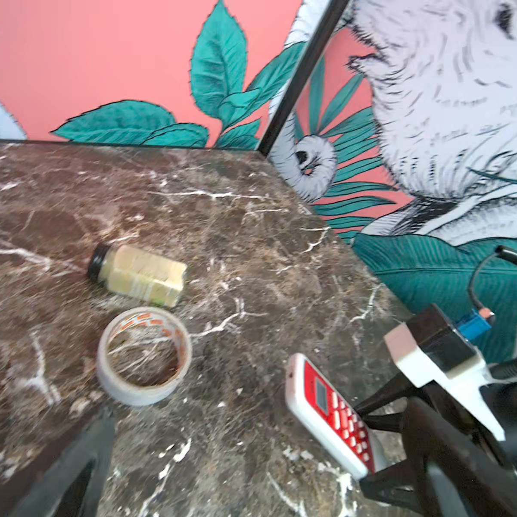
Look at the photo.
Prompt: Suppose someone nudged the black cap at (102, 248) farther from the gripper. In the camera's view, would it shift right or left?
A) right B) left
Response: B

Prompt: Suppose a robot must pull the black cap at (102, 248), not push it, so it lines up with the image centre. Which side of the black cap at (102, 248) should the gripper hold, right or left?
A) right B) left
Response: A

